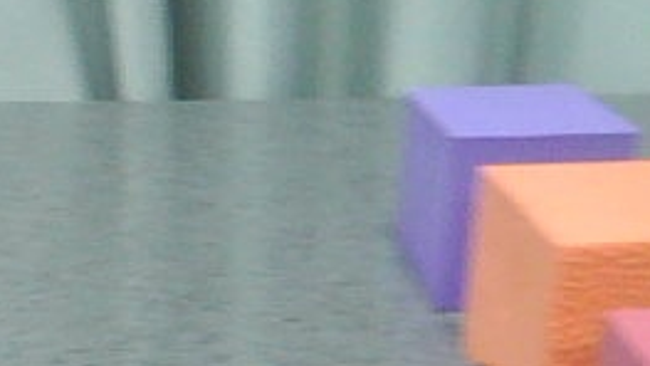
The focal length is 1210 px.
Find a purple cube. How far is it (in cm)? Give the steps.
Position in the image: (463, 129)
Edges: (401, 232), (565, 85)
Size in pixels = sqrt((565 - 401)^2 + (232 - 85)^2) = 220 px
Actual size: about 7.5 cm
Depth = focal length * actual size / size in pixels = 1210 * 7.5 / 220 = 41.2 cm
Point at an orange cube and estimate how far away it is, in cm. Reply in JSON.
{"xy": [584, 241], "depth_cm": 30.0}
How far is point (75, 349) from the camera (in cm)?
37.7
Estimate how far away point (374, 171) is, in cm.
53.2
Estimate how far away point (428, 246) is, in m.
0.409
